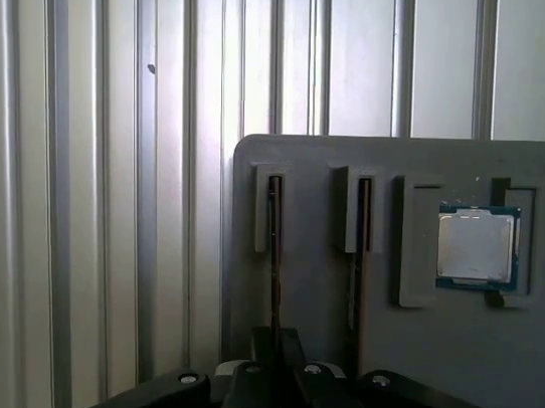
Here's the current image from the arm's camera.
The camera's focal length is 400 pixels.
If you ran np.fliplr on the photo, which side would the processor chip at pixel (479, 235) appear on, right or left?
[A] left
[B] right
[A]
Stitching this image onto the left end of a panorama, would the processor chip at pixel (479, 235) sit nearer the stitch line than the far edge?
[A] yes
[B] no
[A]
